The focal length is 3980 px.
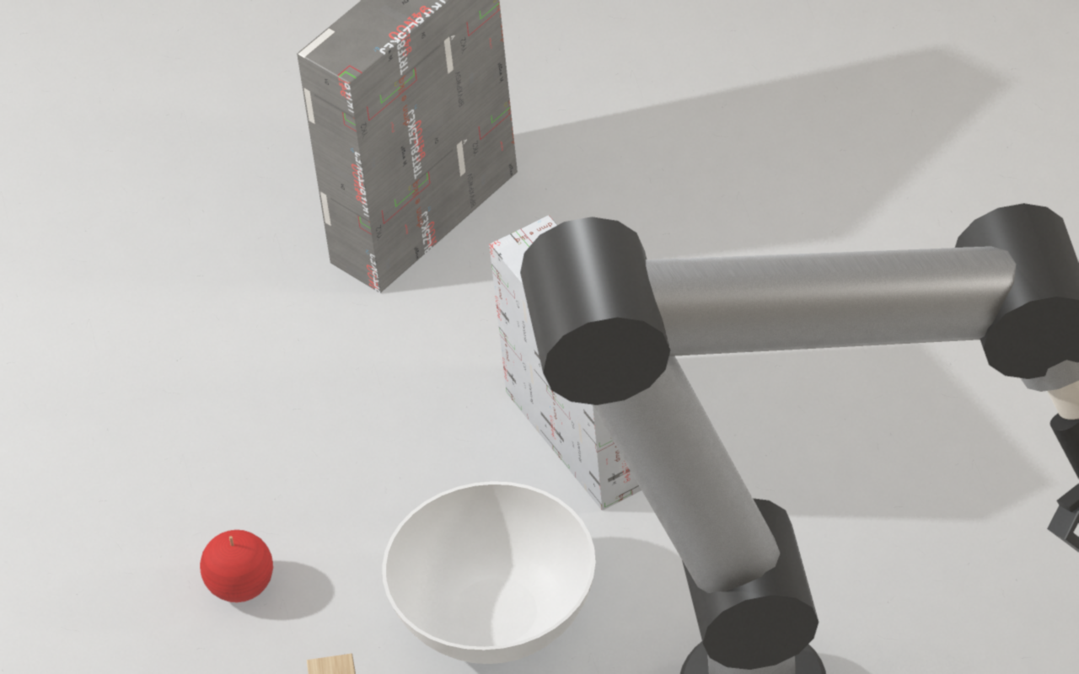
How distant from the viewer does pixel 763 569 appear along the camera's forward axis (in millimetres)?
3004

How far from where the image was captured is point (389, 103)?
336.8 cm

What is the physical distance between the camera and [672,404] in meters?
2.845

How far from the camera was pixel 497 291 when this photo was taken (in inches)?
130.22

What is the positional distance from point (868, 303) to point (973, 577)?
445 mm

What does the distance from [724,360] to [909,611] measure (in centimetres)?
31.4

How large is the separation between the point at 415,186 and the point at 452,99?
0.084 m

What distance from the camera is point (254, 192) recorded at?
3594mm

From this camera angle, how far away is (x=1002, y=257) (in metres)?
2.957

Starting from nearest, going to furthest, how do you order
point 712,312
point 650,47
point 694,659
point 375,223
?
1. point 712,312
2. point 694,659
3. point 375,223
4. point 650,47

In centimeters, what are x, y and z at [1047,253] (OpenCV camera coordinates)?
(37.9, -6.3, 296.3)

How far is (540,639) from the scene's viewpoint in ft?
10.365

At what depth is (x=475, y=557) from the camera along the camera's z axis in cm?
328.1

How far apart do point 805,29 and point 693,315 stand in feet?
3.069

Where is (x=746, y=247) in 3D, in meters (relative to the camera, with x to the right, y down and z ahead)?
(0.183, -0.079, 3.508)

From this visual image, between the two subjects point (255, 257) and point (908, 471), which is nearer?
point (908, 471)

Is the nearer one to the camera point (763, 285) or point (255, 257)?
point (763, 285)
